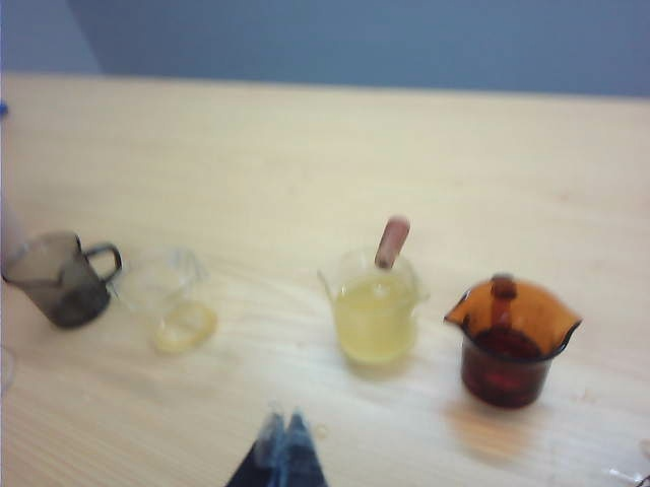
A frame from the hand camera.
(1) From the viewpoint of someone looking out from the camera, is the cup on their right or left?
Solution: Left.
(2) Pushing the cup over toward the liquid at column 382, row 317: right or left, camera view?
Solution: Right.
